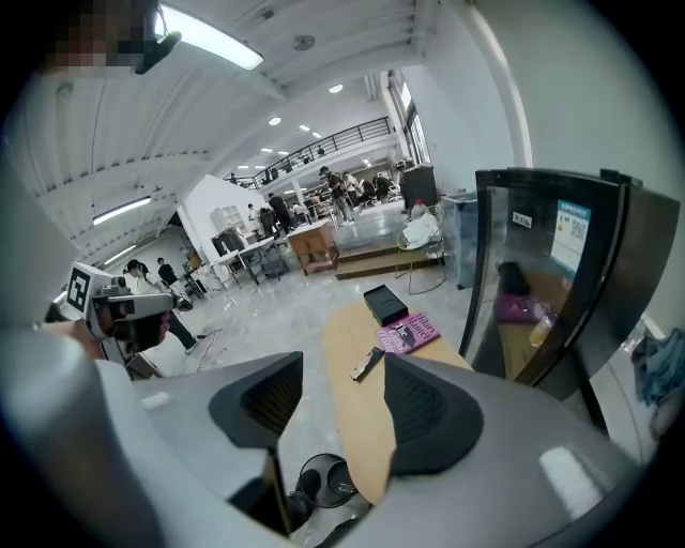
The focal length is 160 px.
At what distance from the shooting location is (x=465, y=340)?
599 mm

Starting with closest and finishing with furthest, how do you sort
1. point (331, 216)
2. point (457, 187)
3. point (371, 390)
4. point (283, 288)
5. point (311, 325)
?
point (371, 390)
point (311, 325)
point (457, 187)
point (283, 288)
point (331, 216)

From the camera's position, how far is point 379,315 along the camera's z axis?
0.723 m

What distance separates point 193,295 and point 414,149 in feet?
27.373

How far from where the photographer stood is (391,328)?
2.245 ft

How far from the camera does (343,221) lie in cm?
397.0

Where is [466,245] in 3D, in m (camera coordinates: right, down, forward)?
(1.008, -0.228, 1.092)

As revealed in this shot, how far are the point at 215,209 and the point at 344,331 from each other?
190.60 inches

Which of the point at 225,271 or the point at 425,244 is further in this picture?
the point at 225,271

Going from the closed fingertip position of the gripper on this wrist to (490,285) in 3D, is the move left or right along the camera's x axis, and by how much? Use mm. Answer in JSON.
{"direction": "right", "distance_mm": 477}

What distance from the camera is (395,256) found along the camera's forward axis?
6.622 feet

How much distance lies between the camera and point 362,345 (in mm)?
693

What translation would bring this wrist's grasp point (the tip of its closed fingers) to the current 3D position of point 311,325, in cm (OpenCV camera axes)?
(-26.9, 46.6, 146.4)

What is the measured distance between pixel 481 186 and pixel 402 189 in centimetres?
228.9

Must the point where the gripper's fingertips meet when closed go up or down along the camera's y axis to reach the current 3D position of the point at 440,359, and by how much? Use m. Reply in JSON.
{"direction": "down", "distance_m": 0.263}

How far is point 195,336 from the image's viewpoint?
203.4 centimetres

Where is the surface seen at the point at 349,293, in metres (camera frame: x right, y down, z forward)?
(0.112, 0.225, 1.835)

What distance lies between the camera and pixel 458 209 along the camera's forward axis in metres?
0.985

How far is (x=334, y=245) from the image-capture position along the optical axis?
8.272ft

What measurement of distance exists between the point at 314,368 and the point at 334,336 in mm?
564

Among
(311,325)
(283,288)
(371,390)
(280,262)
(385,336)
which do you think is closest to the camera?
(371,390)

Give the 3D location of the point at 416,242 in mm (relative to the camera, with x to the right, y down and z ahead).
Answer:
(644, -265, 1264)

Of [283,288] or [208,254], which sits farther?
[208,254]

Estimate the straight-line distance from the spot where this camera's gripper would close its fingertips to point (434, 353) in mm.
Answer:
618

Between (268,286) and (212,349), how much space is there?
140.4cm

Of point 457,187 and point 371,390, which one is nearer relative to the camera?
point 371,390

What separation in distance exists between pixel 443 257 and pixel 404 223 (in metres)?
1.137
